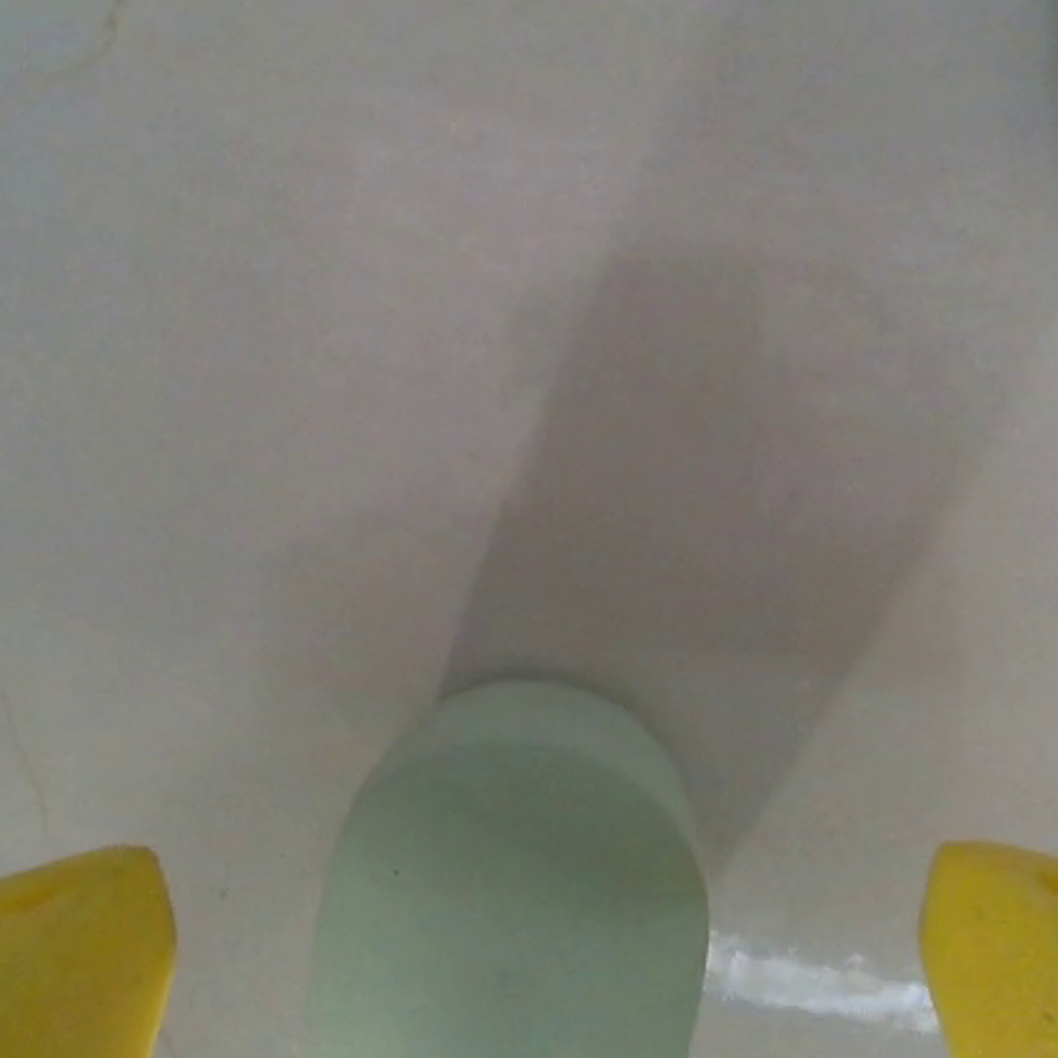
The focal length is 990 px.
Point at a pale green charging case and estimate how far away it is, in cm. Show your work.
Location: (510, 919)
Endpoints: (320, 904), (707, 904)
Size in the image = 707 - 320 = 387 px
Real size ≈ 4.0 cm
Distance from the camera = focal length · real size / size in the image = 990 · 4.0 / 387 = 10.2 cm
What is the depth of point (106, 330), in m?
0.115
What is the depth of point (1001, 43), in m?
0.101
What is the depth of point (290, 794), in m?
0.125
